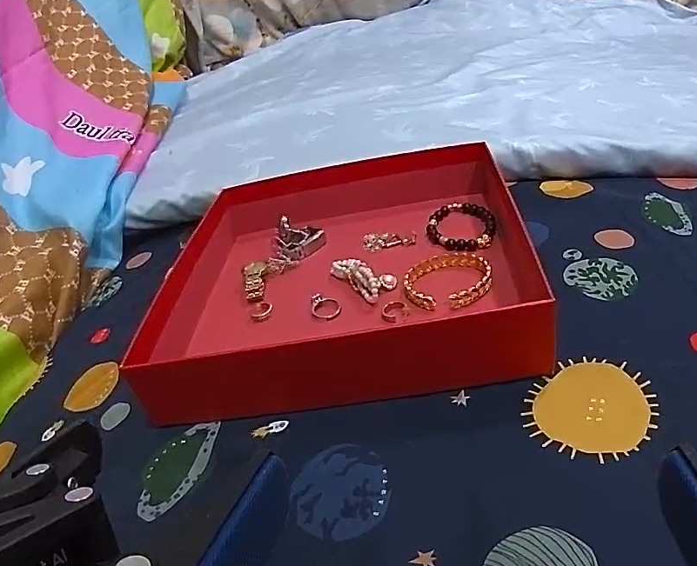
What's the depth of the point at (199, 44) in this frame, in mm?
1114 mm
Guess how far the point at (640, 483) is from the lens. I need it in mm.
204 mm
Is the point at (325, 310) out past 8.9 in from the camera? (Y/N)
Y
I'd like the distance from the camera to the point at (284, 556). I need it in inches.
8.8 in
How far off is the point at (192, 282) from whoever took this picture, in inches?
15.6 in
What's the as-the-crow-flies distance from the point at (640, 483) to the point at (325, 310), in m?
0.232 m
